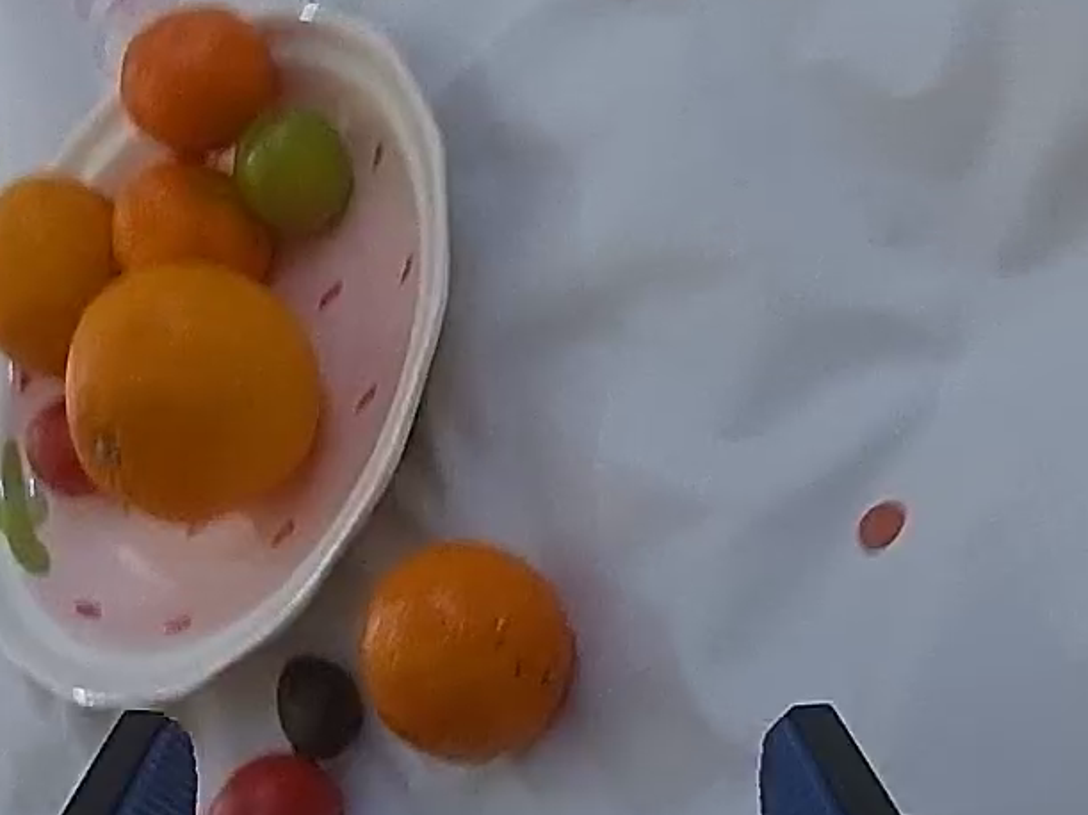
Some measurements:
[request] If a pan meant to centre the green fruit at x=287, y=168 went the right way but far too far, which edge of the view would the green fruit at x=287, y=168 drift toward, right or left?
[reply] right
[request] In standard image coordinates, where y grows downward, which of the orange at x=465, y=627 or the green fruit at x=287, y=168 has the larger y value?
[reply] the orange
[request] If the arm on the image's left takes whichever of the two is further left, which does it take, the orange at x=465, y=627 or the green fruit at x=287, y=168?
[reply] the green fruit
